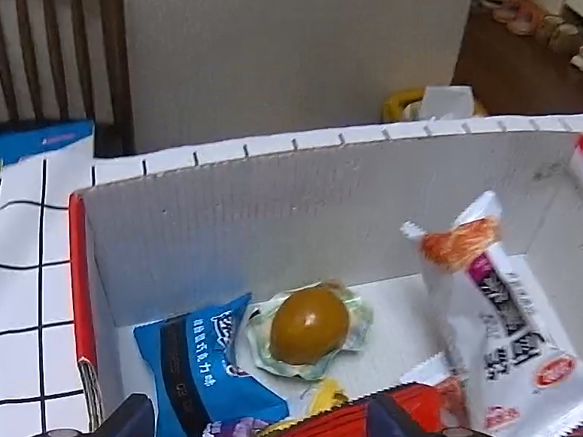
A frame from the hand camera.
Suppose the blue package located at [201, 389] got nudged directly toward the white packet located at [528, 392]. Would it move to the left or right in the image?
Right
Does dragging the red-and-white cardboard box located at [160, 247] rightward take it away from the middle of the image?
No
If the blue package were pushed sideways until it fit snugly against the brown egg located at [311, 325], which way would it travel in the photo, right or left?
Right
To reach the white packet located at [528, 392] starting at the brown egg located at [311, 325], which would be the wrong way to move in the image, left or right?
Left
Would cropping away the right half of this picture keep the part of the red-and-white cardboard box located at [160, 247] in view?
Yes
